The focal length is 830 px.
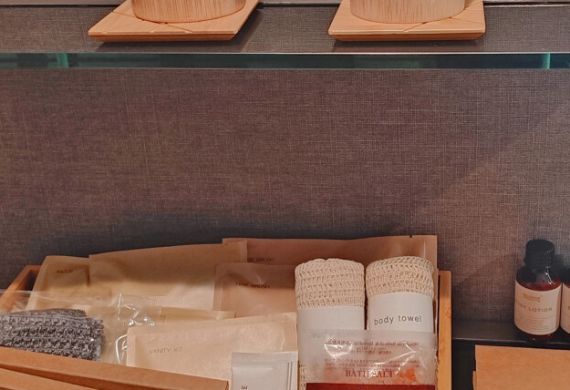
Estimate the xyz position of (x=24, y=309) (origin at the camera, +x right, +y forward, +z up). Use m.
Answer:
(-0.28, 0.91, -0.12)

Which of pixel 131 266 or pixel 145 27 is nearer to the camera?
pixel 145 27

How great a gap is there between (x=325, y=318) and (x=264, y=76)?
247 mm

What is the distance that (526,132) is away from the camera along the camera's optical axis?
81cm

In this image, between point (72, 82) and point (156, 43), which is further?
point (72, 82)

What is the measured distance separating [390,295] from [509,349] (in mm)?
158

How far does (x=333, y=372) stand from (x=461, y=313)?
0.22 metres

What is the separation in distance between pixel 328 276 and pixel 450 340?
0.14 m

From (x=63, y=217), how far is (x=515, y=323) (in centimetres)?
52

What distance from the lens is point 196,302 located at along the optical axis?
91cm

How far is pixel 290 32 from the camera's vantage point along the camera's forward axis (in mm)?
703

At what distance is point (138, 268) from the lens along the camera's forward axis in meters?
0.93

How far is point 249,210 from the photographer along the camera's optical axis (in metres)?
0.91

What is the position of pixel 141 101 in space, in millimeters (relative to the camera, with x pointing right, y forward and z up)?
(-150, 868, 98)

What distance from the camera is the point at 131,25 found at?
0.69m

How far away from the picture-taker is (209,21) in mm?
688

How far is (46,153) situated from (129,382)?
0.95 ft

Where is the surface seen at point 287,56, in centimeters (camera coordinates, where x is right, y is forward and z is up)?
(0, 65, 11)

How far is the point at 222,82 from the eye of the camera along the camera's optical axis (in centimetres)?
84

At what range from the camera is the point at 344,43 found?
2.17ft
